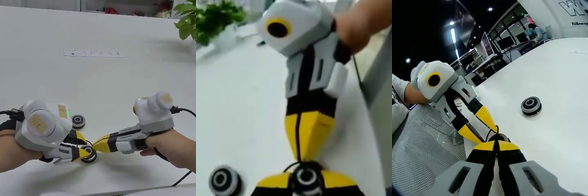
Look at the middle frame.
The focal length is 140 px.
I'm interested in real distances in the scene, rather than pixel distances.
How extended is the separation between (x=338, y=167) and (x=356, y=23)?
192 mm

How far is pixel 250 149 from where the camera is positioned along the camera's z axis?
183mm

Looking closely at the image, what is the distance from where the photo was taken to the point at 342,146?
0.547 feet

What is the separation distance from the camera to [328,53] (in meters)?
0.13

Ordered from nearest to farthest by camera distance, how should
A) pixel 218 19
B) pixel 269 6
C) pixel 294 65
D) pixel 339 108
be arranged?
pixel 294 65
pixel 339 108
pixel 218 19
pixel 269 6

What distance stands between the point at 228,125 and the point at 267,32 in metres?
0.17

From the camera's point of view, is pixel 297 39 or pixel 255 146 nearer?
pixel 297 39

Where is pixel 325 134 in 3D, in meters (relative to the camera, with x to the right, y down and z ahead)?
(0.029, 0.033, 0.125)

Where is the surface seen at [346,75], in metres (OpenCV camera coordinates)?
(0.051, -0.023, 0.132)

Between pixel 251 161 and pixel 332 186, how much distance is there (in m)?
0.13

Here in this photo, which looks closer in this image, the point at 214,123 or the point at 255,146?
the point at 255,146

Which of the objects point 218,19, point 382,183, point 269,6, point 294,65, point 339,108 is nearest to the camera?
point 382,183

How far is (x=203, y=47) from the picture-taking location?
1.02 m

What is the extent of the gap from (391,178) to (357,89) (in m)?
0.17

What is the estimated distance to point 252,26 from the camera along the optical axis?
1290mm

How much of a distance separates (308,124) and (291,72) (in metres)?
0.08

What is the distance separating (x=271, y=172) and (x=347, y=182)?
104 mm

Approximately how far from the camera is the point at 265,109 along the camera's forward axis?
24.5 cm

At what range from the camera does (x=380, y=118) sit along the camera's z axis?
0.21 meters

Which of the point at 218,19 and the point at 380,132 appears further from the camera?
the point at 218,19

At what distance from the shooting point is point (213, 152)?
184 mm

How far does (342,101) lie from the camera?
231mm

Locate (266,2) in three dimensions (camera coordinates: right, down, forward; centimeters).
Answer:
(-39.1, -129.5, 160.4)
